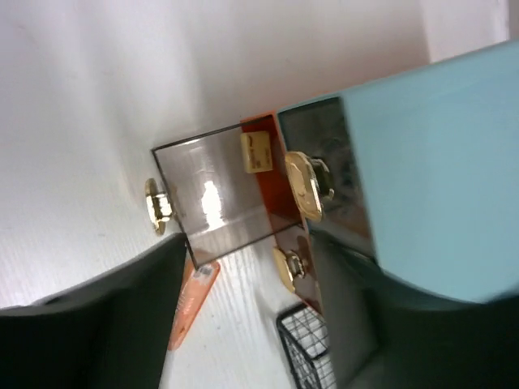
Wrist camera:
the gold knob at (309, 173) overall length: 3.5 cm
the gold knob at (309, 173) observed depth: 16.3 cm
